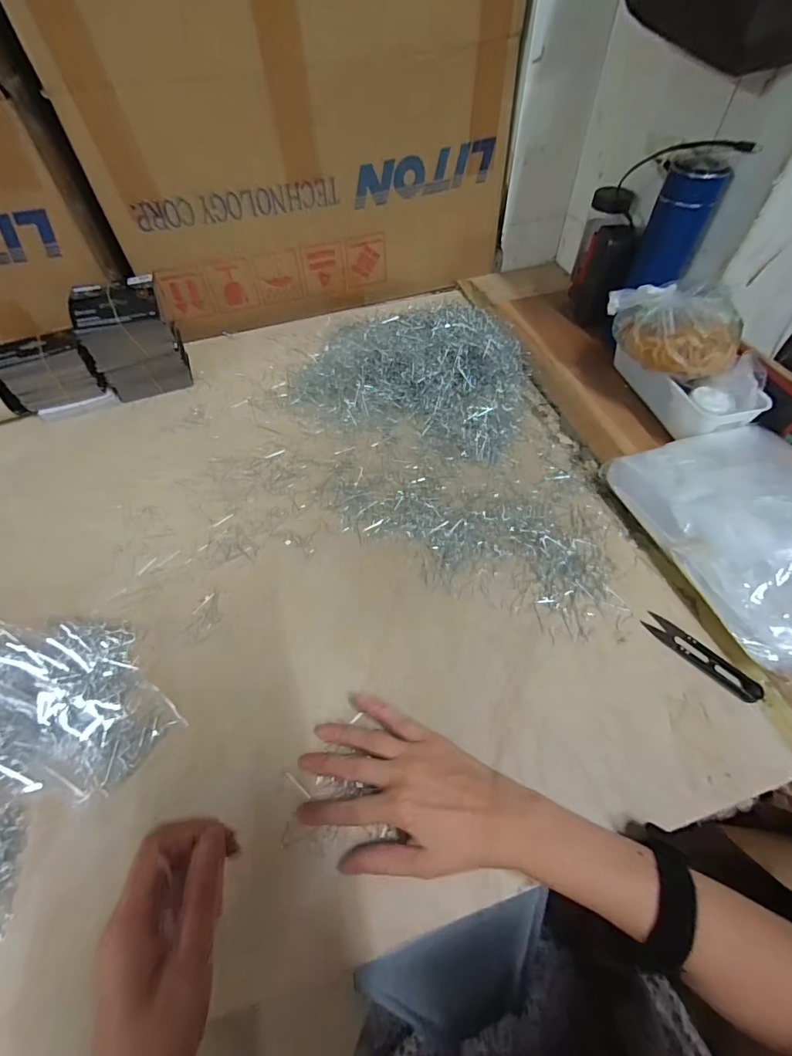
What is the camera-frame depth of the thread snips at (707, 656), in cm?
41.4
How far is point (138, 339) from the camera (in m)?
0.577
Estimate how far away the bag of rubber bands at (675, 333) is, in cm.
55.4
